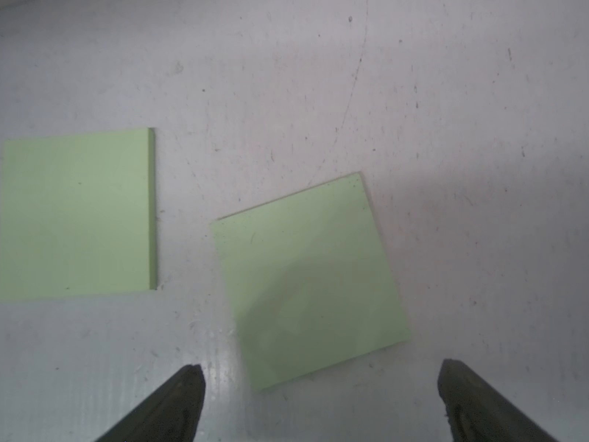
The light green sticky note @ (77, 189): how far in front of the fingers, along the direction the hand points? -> The light green sticky note @ (77, 189) is 0.057 m ahead.
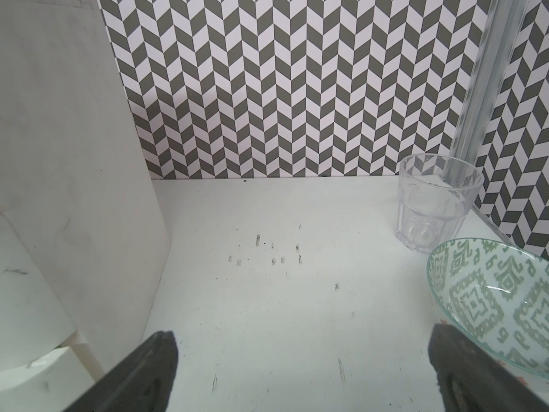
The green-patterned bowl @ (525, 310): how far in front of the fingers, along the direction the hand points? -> The green-patterned bowl @ (525, 310) is 0.094 m ahead.
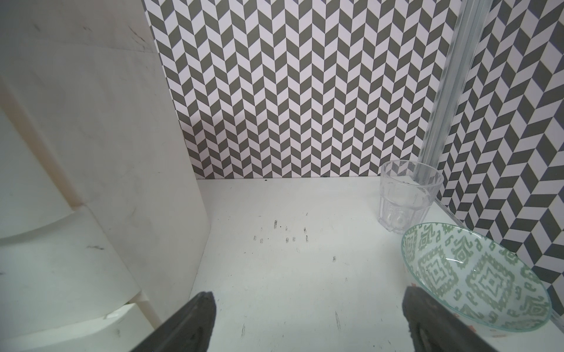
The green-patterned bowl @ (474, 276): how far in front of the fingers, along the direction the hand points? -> The green-patterned bowl @ (474, 276) is 0.093 m ahead.
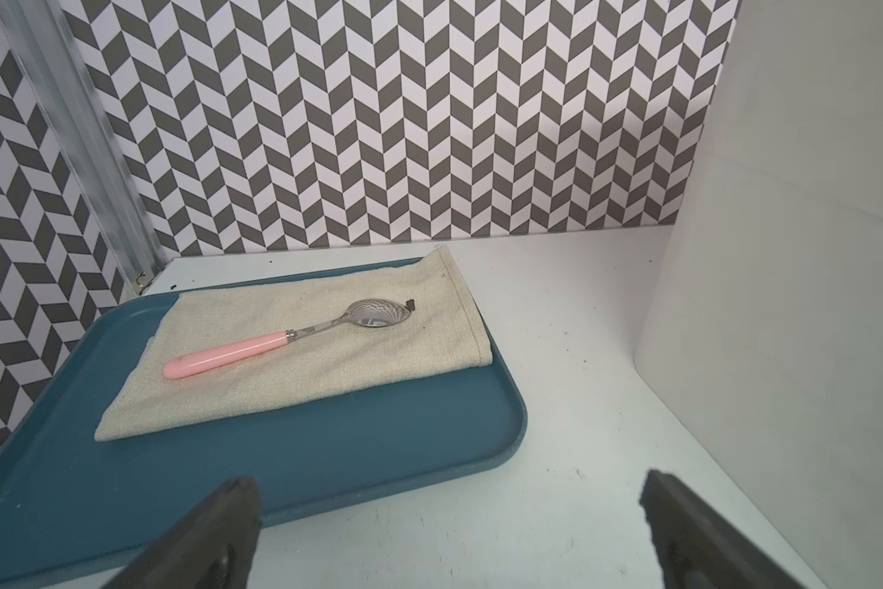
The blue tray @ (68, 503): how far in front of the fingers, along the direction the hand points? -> The blue tray @ (68, 503) is 0.080 m ahead.
